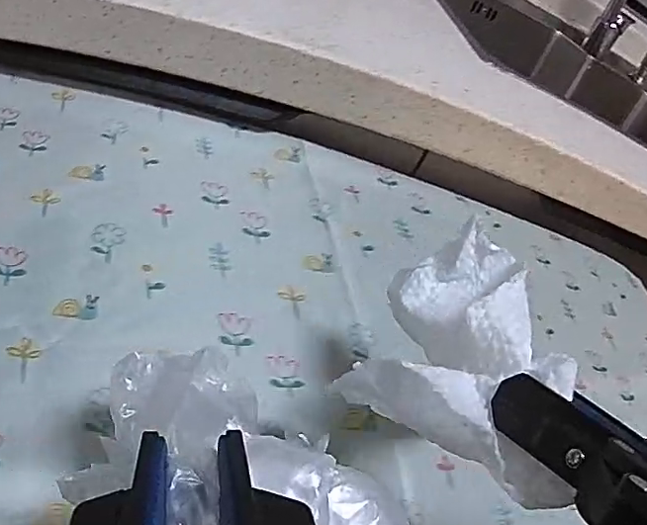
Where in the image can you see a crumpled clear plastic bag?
(356, 515)

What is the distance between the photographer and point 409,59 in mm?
421

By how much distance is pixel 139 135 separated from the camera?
35.1cm

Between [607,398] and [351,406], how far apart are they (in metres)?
0.20

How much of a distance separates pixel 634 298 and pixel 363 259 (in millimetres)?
279

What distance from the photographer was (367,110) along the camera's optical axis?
1.286 feet

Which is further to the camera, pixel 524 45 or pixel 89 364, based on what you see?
pixel 524 45

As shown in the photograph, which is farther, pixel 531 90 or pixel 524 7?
pixel 524 7

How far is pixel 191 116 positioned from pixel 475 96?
203 mm

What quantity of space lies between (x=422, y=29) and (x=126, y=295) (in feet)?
1.17

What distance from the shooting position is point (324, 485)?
0.14 metres

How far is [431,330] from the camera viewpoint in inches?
8.32

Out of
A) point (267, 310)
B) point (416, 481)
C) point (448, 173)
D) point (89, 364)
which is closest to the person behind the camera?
point (89, 364)

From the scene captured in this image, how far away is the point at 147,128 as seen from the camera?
36.0cm

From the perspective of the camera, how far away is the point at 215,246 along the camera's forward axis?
309 millimetres

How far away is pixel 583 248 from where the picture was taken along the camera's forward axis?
489mm

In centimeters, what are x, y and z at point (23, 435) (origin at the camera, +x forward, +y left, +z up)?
(19.9, 10.9, -6.5)

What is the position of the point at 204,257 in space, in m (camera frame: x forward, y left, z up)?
(0.300, 0.059, 0.003)
